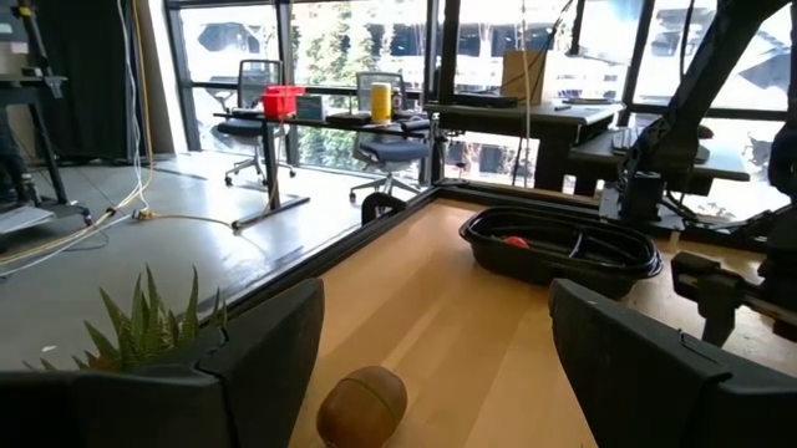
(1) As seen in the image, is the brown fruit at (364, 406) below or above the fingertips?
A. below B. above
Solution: A
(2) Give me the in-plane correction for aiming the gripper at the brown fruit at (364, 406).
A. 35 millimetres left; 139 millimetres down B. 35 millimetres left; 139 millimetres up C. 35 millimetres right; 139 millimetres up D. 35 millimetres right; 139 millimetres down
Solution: A
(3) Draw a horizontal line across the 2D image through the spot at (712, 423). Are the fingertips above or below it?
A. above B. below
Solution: A
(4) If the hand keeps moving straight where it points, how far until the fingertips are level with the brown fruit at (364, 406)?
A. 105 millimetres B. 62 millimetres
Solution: A
